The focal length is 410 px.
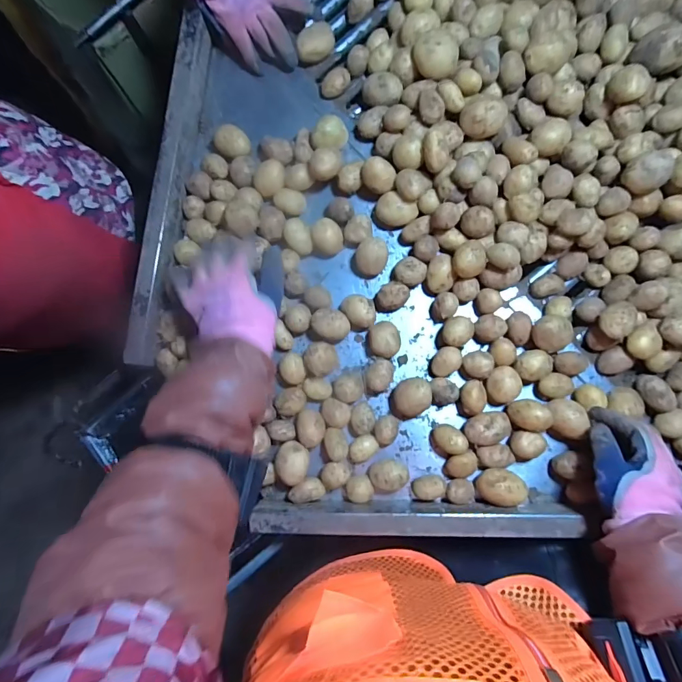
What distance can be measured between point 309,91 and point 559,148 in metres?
0.354

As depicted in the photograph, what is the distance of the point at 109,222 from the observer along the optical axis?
666 mm

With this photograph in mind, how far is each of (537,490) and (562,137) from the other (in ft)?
1.403

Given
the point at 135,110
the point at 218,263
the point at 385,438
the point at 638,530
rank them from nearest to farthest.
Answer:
1. the point at 638,530
2. the point at 218,263
3. the point at 385,438
4. the point at 135,110

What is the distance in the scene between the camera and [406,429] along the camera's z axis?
0.530 metres

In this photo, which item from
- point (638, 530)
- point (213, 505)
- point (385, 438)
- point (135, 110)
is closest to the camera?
point (213, 505)

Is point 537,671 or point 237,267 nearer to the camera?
point 537,671

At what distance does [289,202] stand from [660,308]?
477 mm

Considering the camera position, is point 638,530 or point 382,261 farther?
point 382,261

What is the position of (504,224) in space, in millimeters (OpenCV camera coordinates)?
(201, -143, 503)

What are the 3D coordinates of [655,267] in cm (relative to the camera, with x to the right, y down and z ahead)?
(37.6, -8.8, 48.8)

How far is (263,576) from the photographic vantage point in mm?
1031

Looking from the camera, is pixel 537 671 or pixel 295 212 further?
pixel 295 212

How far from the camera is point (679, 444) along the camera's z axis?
0.482 metres

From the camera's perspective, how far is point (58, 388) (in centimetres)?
124.8

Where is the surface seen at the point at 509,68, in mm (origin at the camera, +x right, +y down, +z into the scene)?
(211, -341, 511)

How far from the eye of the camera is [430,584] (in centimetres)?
39.2

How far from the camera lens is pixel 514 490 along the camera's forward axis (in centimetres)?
46.9

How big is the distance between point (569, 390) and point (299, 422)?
0.332 metres

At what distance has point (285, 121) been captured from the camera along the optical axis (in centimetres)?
60.2

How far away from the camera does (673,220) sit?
48.6 cm

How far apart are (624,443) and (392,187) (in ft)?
1.302

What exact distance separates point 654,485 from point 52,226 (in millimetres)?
770
